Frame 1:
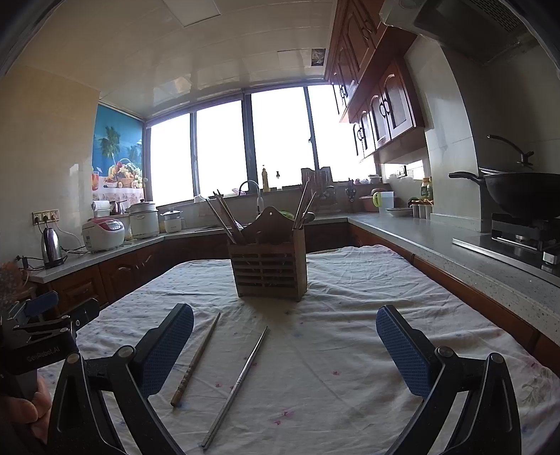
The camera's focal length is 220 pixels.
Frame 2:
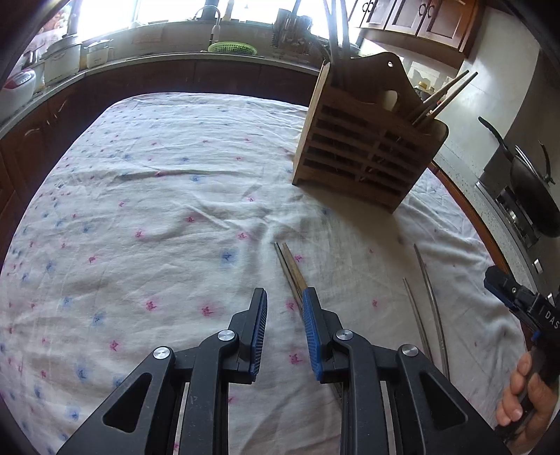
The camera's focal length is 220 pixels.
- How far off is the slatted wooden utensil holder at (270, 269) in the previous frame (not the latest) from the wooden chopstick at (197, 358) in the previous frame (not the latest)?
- 20.9 centimetres
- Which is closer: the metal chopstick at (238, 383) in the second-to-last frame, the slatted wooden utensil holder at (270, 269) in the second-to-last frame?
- the metal chopstick
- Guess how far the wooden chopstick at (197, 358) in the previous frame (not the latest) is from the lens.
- 22.4 centimetres
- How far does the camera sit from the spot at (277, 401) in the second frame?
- 11.6 centimetres
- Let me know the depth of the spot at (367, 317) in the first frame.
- 28.7 centimetres
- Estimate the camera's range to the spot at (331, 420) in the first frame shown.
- 12.5 centimetres
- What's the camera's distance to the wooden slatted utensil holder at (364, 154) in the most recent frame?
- 22.7 centimetres
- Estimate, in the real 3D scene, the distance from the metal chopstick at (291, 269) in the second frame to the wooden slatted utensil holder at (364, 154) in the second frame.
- 15.8 centimetres
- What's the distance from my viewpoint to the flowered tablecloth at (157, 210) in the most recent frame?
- 18.6 centimetres
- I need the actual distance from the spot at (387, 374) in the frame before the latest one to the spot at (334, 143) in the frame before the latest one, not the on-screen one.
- 207.3 centimetres
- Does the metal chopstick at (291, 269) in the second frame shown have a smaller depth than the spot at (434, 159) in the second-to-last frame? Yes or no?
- yes
